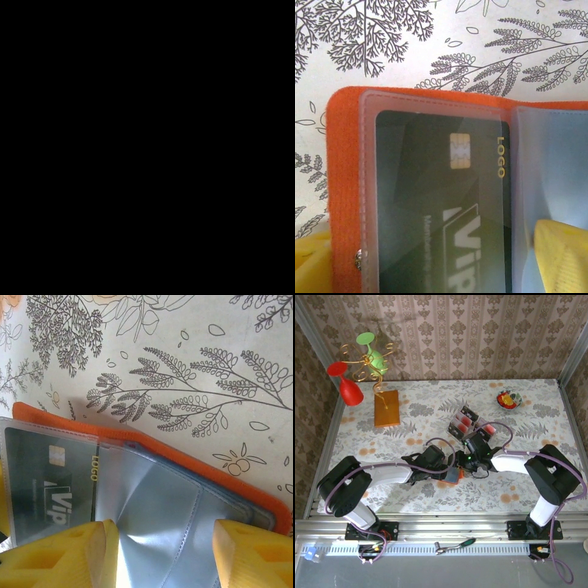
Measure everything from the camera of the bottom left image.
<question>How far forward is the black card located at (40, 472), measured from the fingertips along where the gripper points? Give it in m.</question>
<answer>Looks like 0.035 m.</answer>
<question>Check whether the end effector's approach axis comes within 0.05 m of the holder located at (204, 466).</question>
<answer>Yes</answer>
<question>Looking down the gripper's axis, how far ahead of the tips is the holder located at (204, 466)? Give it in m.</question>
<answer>Estimated 0.014 m.</answer>
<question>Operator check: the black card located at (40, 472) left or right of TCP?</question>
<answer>That's left.</answer>
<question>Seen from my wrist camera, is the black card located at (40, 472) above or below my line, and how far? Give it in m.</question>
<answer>0.006 m up in the wrist view.</answer>
